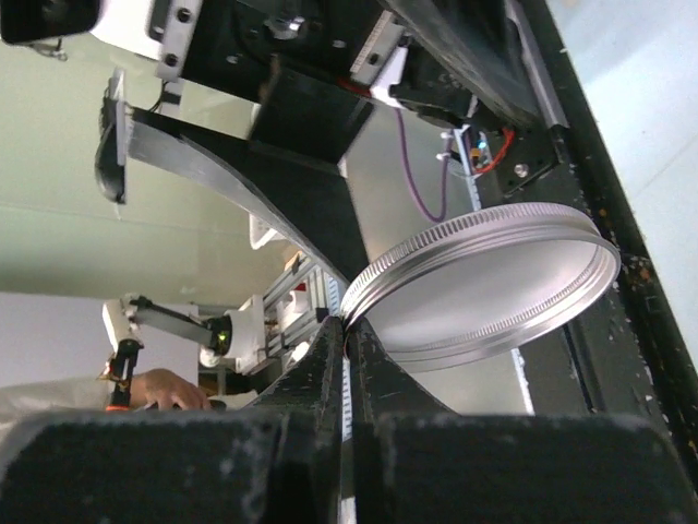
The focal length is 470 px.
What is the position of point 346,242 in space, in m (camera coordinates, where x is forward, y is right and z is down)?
(0.200, -0.001, -0.008)

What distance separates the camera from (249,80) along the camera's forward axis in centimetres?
20.8

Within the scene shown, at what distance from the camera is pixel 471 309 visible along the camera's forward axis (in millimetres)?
167

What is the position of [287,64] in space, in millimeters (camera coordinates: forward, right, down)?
(194, -26, -81)

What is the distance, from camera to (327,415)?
0.235 feet

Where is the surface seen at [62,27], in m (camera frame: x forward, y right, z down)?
(0.166, -0.102, -0.083)

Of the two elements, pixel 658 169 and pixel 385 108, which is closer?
pixel 658 169

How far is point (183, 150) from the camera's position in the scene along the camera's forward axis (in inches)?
7.76

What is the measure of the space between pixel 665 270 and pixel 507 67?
0.322 meters

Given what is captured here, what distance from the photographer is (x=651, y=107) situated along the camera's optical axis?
0.397m

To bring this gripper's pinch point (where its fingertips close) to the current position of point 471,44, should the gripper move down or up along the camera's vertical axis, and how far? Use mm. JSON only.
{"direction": "up", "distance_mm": 80}

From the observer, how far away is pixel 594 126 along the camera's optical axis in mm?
446

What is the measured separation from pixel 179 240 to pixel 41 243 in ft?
1.703

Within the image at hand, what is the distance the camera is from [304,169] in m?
0.220

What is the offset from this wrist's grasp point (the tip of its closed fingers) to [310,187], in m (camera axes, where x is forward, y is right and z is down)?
(0.064, -0.017, -0.052)

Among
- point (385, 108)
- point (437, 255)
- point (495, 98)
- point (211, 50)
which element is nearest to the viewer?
point (437, 255)

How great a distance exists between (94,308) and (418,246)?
215.9cm

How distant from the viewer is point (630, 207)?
40.7cm

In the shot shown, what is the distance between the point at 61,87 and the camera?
4.385ft

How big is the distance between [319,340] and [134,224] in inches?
72.70

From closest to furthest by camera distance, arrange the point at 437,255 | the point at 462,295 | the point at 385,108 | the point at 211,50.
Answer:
the point at 437,255, the point at 462,295, the point at 211,50, the point at 385,108

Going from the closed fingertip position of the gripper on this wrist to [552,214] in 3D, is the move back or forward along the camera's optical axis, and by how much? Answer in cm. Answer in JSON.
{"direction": "back", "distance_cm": 3.1}

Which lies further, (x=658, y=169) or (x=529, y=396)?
(x=529, y=396)

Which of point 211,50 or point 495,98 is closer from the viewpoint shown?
point 495,98

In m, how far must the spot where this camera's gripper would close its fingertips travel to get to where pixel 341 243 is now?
0.056

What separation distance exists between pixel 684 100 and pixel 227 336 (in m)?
0.911

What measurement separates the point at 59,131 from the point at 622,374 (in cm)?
162.4
